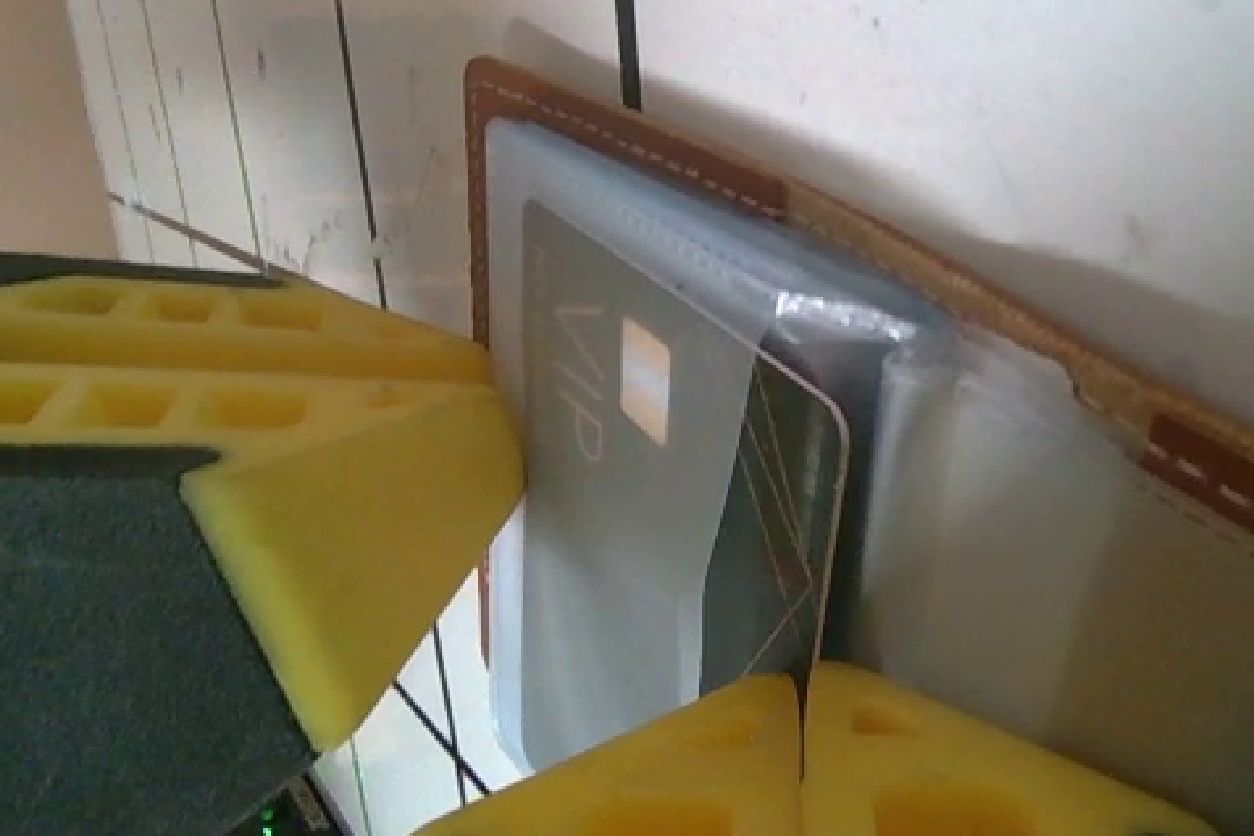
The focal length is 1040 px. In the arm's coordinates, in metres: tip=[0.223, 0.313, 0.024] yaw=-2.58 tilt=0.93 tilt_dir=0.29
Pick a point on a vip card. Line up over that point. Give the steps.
Vip card: pixel (726, 519)
Going straight down, the gripper lands at: (890, 686)
Gap right in the picture ≈ -0.013 m
Gap up in the picture ≈ 0.017 m
Picture right, in the arm's axes = (cos(yaw), sin(yaw)) = (cos(-2.58), sin(-2.58)) = (-0.846, -0.533)
Picture up, in the arm's axes = (-sin(yaw), cos(yaw)) = (0.533, -0.846)
Move = gap right × picture right + gap up × picture up = -0.013 × (-0.846, -0.533) + 0.017 × (0.533, -0.846) = (0.020, -0.007) m
Goal = tip + move = (0.223, 0.313) + (0.020, -0.007) = (0.243, 0.306) m
Length of the move = √(0.020² + (-0.007)²) = 0.021 m
Lined up to begin with (within 0.02 m)? 0.021 ≥ 0.02, so no
